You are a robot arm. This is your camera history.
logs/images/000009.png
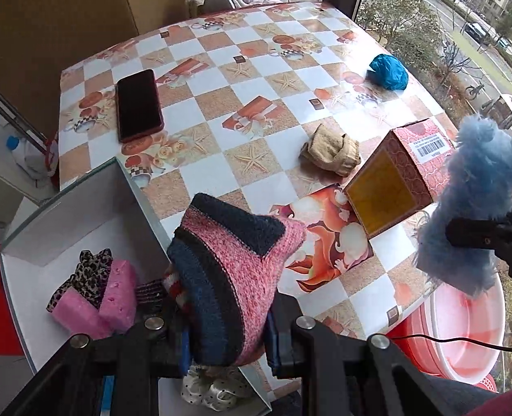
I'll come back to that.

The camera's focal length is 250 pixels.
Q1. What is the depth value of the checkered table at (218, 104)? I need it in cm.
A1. 39 cm.

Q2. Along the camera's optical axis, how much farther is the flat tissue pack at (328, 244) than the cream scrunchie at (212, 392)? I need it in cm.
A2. About 6 cm further away.

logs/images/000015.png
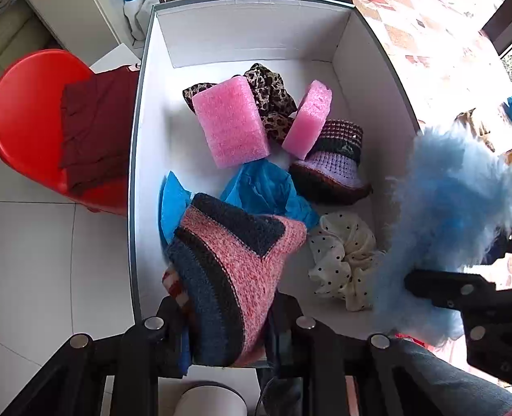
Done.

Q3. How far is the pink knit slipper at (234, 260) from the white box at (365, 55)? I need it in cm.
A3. Roughly 23 cm in a straight line.

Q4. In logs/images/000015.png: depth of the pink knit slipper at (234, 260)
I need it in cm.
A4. Around 8 cm.

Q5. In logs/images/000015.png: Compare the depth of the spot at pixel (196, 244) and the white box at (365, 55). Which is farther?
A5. The white box at (365, 55) is farther.

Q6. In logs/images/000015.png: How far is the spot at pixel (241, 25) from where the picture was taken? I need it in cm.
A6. Close to 21 cm.

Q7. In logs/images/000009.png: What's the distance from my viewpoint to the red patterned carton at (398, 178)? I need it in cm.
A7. About 22 cm.

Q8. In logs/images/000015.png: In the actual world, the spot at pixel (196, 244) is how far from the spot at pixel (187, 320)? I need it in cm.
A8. They're about 3 cm apart.

